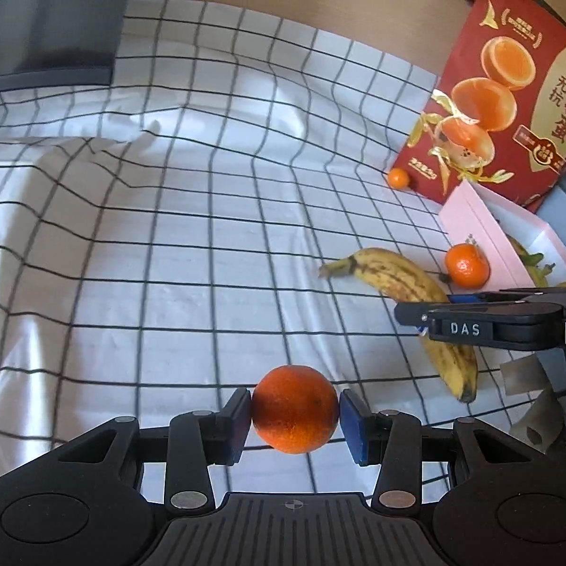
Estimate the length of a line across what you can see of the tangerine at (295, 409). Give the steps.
Physical size ≈ 3.6 cm
Edge pixels: (295, 365), (295, 453)
Size in pixels = 453 - 365 = 88 px
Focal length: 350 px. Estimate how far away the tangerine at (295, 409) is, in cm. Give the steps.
Depth = focal length × physical size / size in pixels = 350 × 3.6 / 88 = 14.3 cm
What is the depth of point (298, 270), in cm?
27.9
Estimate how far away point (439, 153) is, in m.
0.406
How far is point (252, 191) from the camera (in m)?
0.330
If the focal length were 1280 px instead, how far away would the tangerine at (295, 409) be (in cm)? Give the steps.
Depth = focal length × physical size / size in pixels = 1280 × 3.6 / 88 = 52.4 cm
